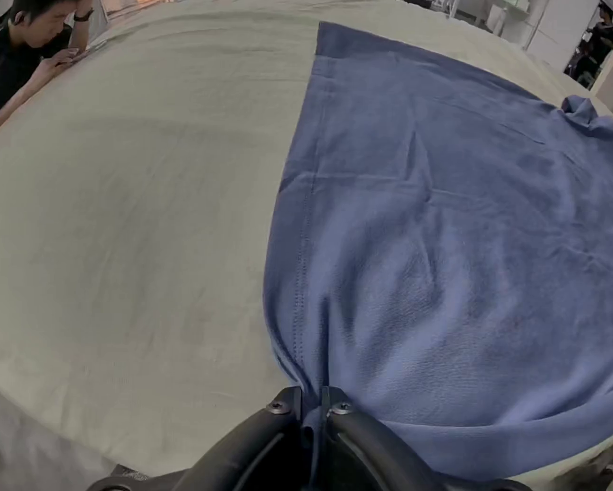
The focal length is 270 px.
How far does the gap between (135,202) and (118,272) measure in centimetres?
5.0

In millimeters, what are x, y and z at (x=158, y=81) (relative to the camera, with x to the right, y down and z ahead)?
(-166, -189, 241)

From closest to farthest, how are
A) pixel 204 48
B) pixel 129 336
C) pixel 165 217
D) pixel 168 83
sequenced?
pixel 129 336 → pixel 165 217 → pixel 168 83 → pixel 204 48

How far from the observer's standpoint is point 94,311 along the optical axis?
0.384 feet

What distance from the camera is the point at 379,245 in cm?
14.3

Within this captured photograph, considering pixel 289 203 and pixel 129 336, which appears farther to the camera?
pixel 289 203

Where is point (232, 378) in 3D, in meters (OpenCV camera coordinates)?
(-0.034, 0.059, 0.107)

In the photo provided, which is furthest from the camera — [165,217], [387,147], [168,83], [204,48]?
[204,48]

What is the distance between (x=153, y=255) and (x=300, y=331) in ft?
0.30

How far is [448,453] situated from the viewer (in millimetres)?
95

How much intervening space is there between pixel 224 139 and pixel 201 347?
142mm

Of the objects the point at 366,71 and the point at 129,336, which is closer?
the point at 129,336

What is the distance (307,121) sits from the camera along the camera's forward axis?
19.5 centimetres

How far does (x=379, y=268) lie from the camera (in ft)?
0.45

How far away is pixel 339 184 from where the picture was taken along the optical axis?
162 millimetres

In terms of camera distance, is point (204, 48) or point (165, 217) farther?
point (204, 48)

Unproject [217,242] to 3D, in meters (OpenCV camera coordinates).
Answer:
(-0.048, -0.002, 0.140)

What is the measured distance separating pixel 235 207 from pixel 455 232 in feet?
0.44

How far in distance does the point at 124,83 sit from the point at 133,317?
1.013 ft

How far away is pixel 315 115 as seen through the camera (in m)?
0.20

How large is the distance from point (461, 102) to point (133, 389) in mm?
368

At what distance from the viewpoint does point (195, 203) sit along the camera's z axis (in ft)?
0.50

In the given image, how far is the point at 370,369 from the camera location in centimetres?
11.3
